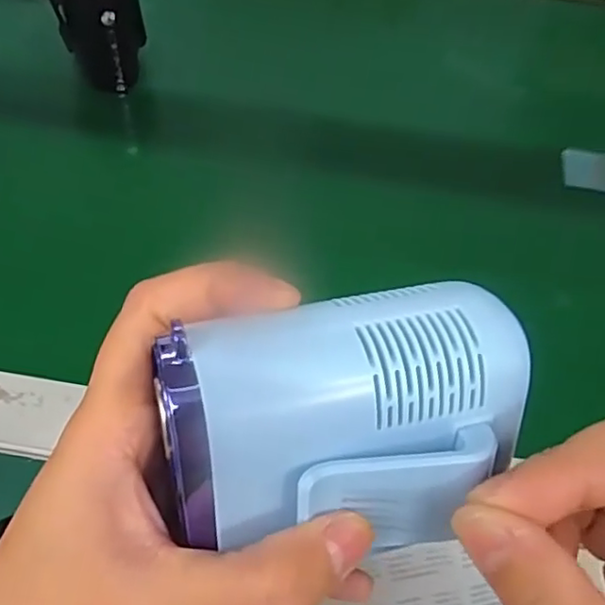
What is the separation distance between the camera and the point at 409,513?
0.136m

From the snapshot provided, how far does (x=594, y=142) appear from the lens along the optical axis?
1060mm

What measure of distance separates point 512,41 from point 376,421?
1.042 metres

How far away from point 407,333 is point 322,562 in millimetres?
50

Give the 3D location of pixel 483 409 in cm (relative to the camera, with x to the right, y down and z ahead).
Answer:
(3.9, 2.4, 14.0)

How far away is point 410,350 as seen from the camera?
0.134 meters

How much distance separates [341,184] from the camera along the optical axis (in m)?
0.605

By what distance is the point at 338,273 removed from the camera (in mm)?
612

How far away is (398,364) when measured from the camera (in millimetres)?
132

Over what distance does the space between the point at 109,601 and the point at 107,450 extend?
3.2 centimetres

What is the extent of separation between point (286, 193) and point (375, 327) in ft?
1.579

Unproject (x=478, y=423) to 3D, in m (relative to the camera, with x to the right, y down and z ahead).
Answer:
(0.038, 0.027, 0.141)

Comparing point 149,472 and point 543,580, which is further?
point 149,472

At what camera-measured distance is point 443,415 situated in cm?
13.7

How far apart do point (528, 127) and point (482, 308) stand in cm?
105.5

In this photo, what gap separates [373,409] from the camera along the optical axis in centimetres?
13.1

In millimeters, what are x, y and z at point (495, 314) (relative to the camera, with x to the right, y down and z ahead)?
(43, 3, 144)

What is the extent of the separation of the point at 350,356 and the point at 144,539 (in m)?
0.059

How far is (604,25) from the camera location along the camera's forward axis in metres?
0.958
